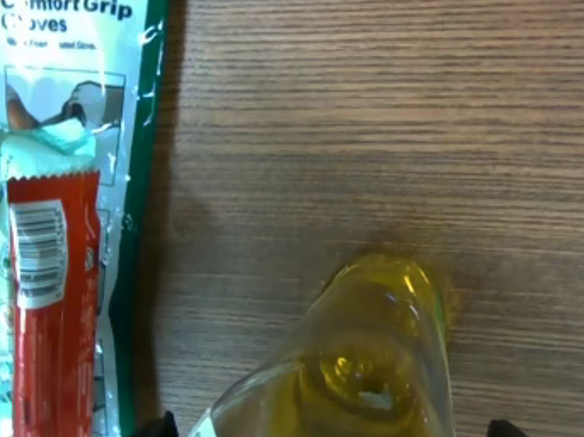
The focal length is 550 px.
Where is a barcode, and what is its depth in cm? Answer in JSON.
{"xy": [38, 221], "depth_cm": 16.2}
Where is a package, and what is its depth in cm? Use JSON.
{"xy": [4, 31], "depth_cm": 19.5}
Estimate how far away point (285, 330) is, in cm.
20.6
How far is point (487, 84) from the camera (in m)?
0.181
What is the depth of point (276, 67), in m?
0.194
